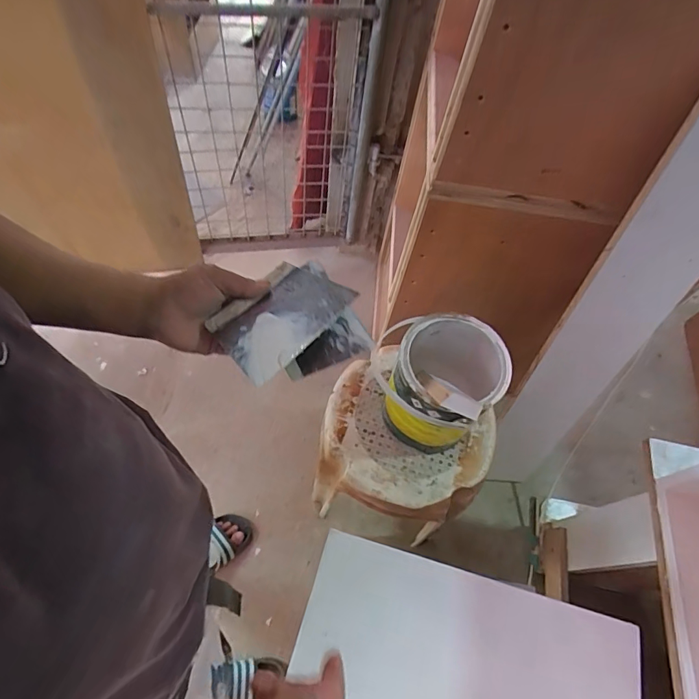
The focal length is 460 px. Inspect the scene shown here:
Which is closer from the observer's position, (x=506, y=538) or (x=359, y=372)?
(x=359, y=372)

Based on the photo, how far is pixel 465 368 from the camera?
2.606 feet

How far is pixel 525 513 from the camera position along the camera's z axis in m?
1.20

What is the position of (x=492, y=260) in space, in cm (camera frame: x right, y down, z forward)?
(26.7, -16.7, 86.1)

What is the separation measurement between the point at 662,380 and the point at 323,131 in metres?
1.18

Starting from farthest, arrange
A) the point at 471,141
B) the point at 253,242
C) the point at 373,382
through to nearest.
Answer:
the point at 253,242
the point at 373,382
the point at 471,141

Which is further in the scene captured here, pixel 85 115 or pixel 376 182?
pixel 376 182

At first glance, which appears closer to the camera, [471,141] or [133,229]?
[471,141]

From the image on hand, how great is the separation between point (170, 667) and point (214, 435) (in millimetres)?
865

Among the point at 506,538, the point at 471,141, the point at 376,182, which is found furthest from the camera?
the point at 376,182

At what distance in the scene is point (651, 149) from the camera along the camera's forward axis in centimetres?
71.6

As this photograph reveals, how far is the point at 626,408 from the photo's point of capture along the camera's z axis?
4.544 ft

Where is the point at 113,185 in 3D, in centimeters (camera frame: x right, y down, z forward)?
(-57.1, -39.6, 111.4)

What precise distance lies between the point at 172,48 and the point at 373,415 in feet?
2.71

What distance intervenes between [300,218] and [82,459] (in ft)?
3.98

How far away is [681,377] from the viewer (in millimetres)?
1332

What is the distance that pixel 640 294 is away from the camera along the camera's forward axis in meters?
0.78

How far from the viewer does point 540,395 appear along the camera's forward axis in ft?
3.56

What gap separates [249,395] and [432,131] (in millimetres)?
805

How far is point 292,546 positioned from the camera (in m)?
1.13

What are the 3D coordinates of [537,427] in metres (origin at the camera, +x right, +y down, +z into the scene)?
(0.463, 0.193, 1.137)

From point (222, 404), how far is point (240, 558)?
1.292 ft

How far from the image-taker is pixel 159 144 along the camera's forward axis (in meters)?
1.08
